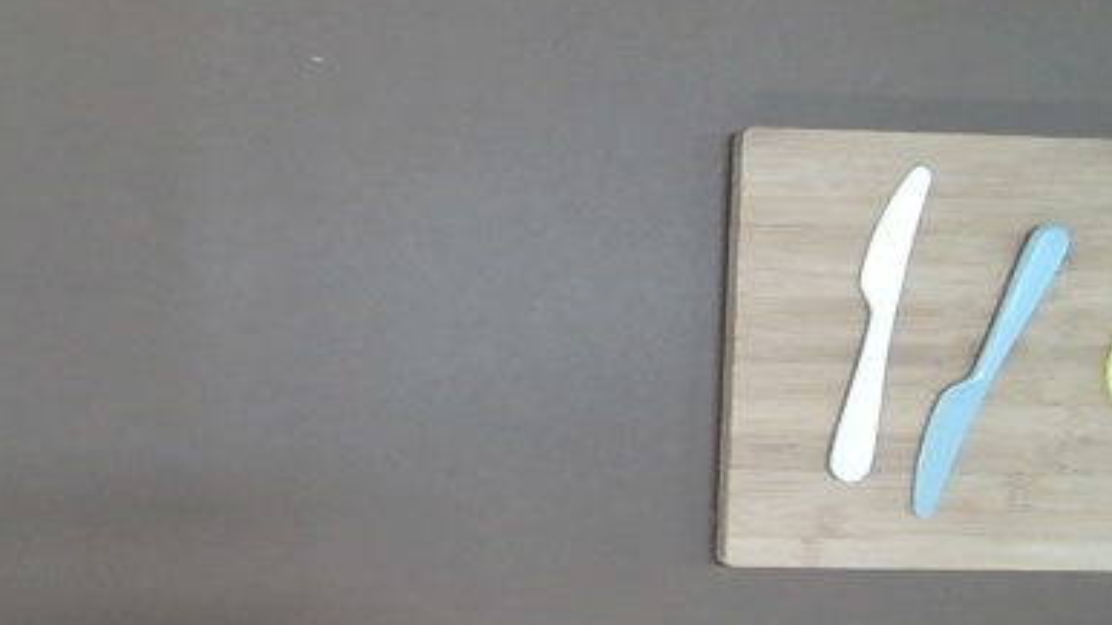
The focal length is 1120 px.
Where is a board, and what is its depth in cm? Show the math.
Location: (1061, 485)
Edges: (1007, 568), (1020, 136)
Size in pixels = √((1020 − 1007)² + (568 − 136)²) = 432 px
True size ≈ 23.7 cm
Distance = focal length × true size ÷ size in pixels = 1120 × 23.7 ÷ 432 = 61.4 cm
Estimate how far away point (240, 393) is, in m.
0.61
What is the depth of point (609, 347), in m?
0.61
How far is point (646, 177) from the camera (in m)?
0.61
